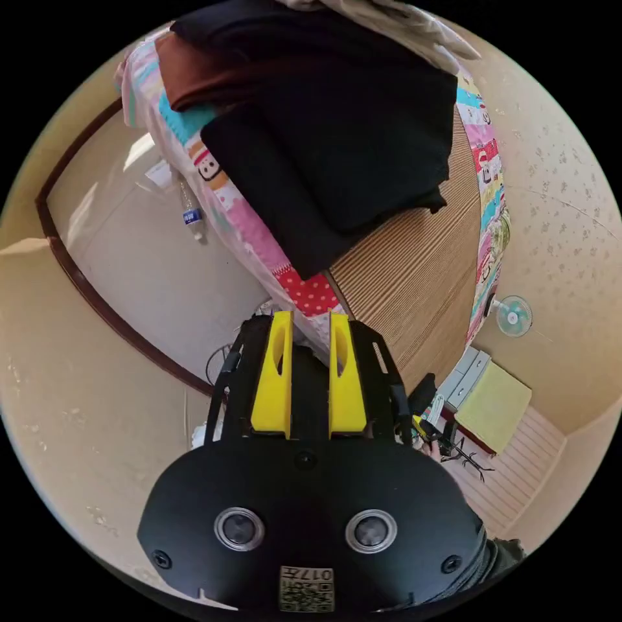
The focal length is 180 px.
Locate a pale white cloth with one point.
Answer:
[402, 23]

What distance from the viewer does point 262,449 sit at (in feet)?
0.155

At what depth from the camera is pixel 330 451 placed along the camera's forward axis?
0.048m

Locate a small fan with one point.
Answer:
(514, 316)

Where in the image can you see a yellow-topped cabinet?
[495,404]

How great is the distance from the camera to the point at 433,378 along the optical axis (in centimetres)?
96.4

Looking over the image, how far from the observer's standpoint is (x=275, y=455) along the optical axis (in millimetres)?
46

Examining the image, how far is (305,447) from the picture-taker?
49 millimetres

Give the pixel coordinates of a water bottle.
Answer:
[192, 217]

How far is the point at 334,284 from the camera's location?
1.018 feet

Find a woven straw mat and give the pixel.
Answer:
(415, 272)
